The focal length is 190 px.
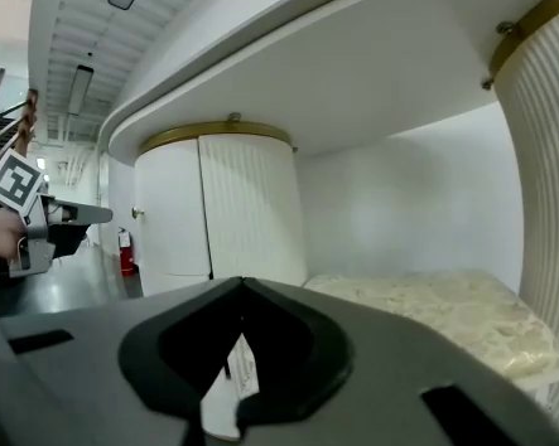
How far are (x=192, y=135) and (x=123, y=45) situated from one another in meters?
2.65

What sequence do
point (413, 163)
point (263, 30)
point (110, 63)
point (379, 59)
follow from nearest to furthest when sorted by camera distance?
1. point (263, 30)
2. point (379, 59)
3. point (413, 163)
4. point (110, 63)

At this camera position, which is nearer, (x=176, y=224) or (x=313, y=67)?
(x=313, y=67)

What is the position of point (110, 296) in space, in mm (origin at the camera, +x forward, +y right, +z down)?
(1102, -1232, 627)

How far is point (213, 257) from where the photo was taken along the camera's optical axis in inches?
11.43

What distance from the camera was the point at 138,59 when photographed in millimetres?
1459

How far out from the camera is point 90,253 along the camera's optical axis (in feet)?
7.56

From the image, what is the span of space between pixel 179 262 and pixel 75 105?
342.7 centimetres

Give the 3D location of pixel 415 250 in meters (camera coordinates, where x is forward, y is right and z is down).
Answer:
(0.546, 0.415, 0.094)

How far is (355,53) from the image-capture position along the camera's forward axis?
0.16 m

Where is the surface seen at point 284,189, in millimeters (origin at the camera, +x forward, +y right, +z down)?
(371, 11, -65)

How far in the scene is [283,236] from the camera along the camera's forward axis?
36.3 centimetres

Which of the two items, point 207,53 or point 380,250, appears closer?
point 207,53

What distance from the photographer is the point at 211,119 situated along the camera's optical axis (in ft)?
0.86

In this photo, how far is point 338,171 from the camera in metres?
0.63

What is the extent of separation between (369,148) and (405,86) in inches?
13.83

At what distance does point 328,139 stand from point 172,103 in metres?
0.40

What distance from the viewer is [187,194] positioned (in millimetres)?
276

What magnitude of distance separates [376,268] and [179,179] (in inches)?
24.51

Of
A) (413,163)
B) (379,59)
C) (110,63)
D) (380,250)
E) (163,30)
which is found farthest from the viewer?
(110,63)

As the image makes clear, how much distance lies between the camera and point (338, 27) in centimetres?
11.8

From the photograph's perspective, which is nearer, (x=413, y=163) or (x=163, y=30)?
(x=413, y=163)

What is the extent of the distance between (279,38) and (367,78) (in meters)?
0.15
